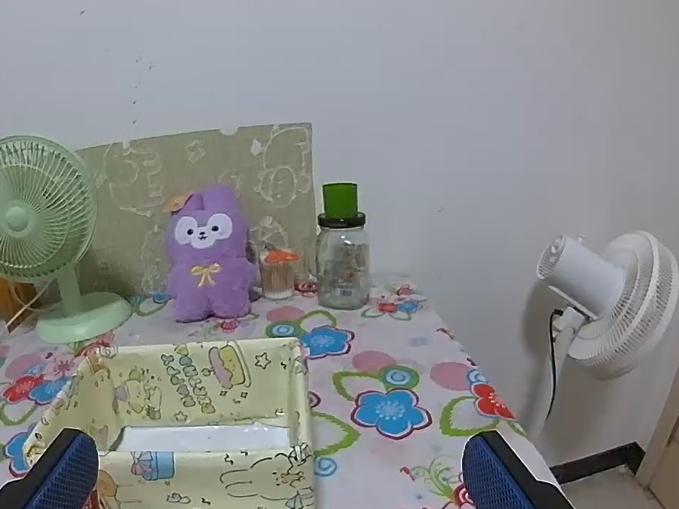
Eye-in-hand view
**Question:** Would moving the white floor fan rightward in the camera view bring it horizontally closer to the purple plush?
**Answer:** no

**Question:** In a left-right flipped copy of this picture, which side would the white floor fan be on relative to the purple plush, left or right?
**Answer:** left

